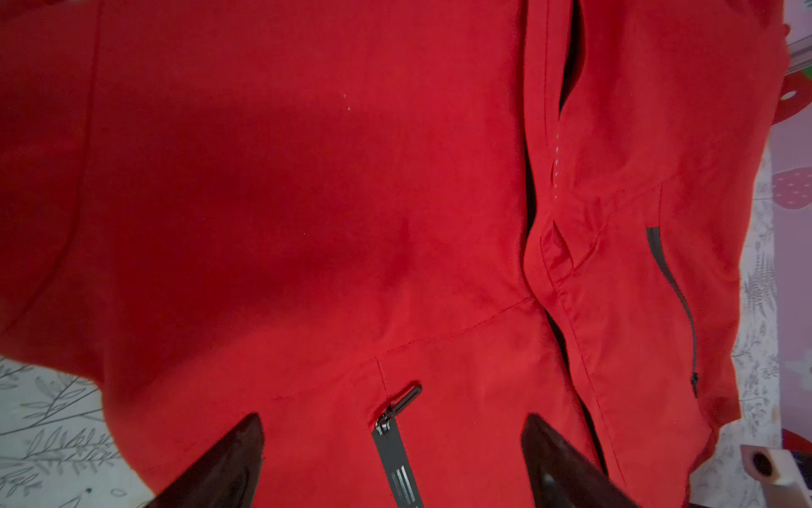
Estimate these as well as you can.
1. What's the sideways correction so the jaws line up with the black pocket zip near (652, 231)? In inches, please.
Right 8.2 inches
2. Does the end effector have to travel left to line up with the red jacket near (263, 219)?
Yep
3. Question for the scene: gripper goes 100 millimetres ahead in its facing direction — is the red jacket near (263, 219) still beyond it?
Nope
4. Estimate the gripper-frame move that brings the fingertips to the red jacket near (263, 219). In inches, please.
Left 2.6 inches, then up 1.7 inches, then forward 2.7 inches
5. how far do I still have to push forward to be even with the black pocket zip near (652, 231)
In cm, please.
Approx. 15.4 centimetres
